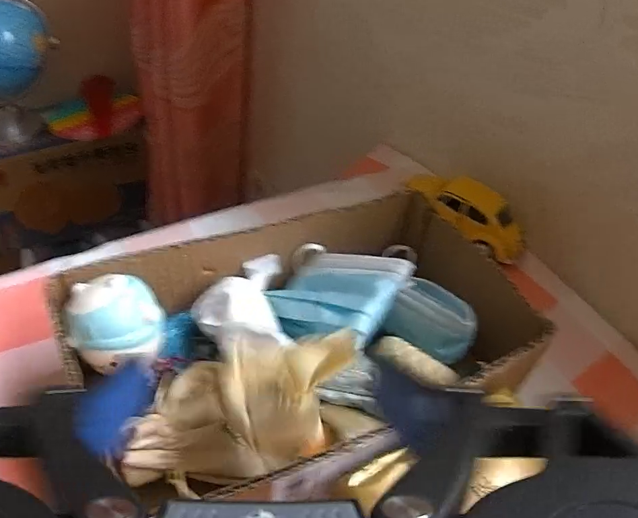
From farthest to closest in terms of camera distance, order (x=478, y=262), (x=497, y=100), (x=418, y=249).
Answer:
(x=497, y=100) > (x=418, y=249) > (x=478, y=262)

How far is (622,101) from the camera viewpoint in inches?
11.69

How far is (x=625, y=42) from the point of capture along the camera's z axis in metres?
0.28

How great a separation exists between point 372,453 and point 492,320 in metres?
0.13

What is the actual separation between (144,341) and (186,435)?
0.05m

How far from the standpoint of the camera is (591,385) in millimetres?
297

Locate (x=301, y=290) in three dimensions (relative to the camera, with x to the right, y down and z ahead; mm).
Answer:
(-9, 17, 265)

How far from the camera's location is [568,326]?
33.9cm

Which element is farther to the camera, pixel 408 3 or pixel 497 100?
pixel 408 3

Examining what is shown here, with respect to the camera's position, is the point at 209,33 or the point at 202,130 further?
the point at 202,130

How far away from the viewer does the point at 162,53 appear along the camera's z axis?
670 mm

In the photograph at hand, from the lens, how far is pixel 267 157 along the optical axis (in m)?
0.80

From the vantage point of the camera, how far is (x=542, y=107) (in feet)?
1.18

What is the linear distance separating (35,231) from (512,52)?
0.89 meters

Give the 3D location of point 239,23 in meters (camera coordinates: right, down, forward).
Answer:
(-0.116, -0.362, 0.704)

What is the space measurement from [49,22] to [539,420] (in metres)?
1.11

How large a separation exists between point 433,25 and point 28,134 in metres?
0.78

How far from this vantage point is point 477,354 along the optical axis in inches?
11.59

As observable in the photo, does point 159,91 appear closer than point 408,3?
No

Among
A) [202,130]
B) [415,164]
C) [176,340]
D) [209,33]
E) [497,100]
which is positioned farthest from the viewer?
[202,130]

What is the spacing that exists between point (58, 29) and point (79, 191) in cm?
36.9

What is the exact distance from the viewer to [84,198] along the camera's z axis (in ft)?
2.92

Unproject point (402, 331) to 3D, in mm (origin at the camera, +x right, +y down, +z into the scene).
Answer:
(46, 39, 271)
